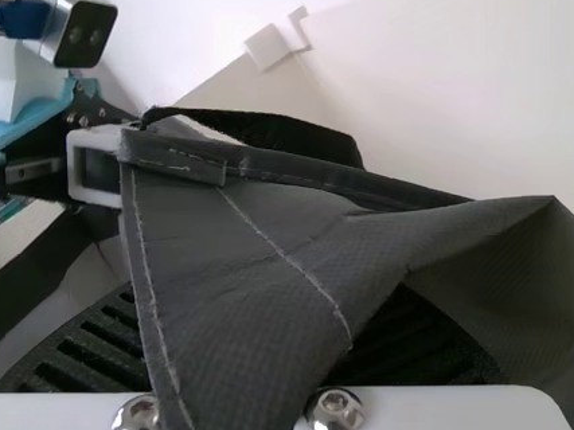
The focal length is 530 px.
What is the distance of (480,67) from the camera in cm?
61.9

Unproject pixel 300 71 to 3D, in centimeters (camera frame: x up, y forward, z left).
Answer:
(27.2, 100.4, -2.6)

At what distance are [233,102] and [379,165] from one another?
289mm

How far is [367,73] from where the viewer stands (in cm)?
81.7

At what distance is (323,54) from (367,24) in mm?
150

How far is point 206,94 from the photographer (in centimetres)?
95.0

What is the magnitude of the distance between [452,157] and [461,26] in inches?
8.38

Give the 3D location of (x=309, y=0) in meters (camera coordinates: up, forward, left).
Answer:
(0.346, 0.849, -0.037)

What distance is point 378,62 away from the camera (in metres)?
0.780

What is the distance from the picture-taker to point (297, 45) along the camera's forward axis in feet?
3.056

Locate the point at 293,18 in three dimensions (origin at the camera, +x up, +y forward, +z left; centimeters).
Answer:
(33.3, 89.1, -1.2)

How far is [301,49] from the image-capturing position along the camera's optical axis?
0.930 m

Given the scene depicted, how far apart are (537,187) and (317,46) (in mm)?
435

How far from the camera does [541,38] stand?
1.724 feet

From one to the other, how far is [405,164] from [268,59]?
0.320m

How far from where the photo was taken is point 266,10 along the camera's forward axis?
97.7 centimetres

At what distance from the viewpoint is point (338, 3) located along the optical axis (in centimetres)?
79.4
